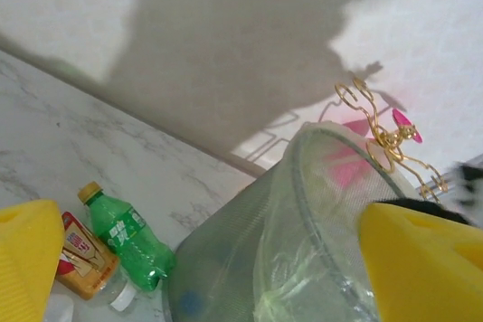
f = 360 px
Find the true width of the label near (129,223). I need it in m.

0.029

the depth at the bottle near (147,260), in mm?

455

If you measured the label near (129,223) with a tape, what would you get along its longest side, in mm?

52

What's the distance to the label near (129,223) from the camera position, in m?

0.456

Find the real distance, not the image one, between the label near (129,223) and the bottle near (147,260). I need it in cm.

5.2

